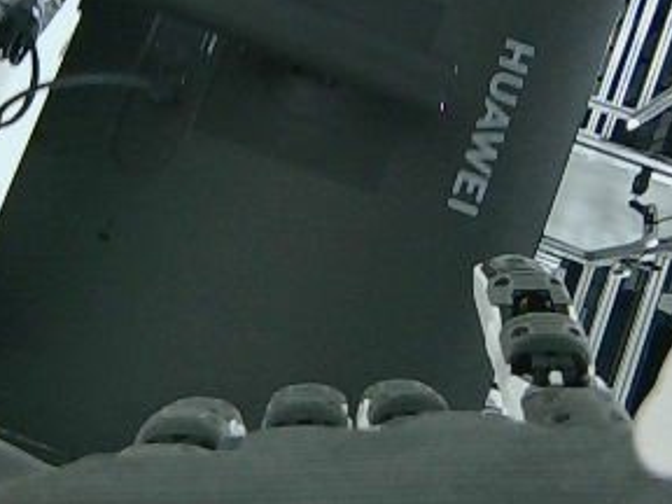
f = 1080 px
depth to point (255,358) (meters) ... 0.635
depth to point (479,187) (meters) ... 0.629
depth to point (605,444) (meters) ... 0.095
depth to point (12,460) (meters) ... 0.784
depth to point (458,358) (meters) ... 0.623
